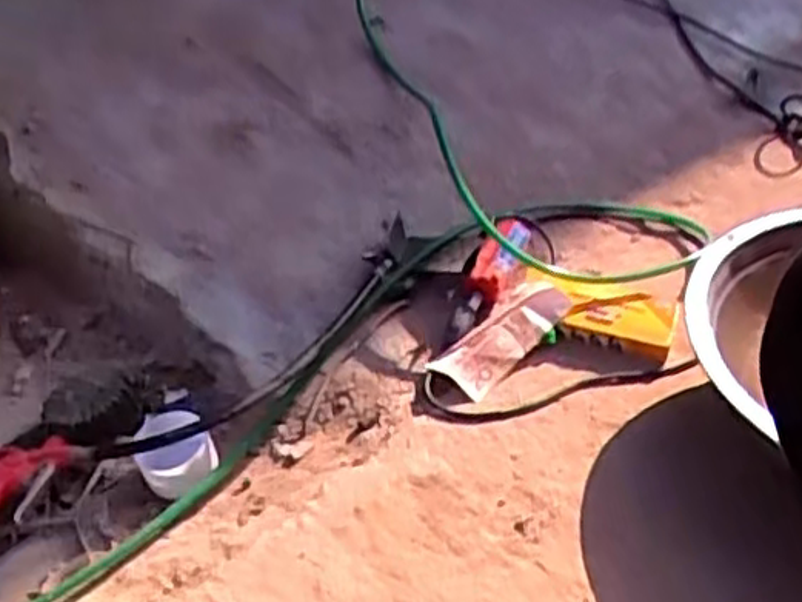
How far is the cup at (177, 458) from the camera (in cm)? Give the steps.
Opposite edges: (146, 416), (197, 485)
True size ≈ 6.9 cm
Size in the image = √((197 - 146)² + (485 - 416)²) = 86 px
Focal length ≈ 970 px
Depth = focal length · true size / size in the image = 970 · 6.9 / 86 = 77.8 cm
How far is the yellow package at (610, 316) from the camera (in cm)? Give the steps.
Opposite edges: (526, 276), (676, 321)
True size ≈ 15.0 cm
Size in the image = √((676 - 526)² + (321 - 276)²) = 157 px
Depth = focal length · true size / size in the image = 970 · 15.0 / 157 = 92.7 cm
